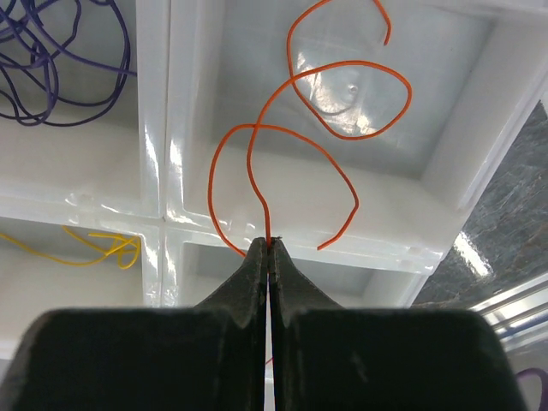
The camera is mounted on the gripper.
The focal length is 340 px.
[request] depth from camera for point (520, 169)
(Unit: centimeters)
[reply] 23.1 cm.
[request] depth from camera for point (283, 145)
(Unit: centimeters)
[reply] 21.7 cm.
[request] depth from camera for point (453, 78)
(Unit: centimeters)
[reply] 19.5 cm.
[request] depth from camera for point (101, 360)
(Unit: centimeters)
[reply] 3.1 cm.
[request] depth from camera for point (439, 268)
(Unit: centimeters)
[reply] 28.3 cm.
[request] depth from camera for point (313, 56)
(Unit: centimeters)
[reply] 18.8 cm.
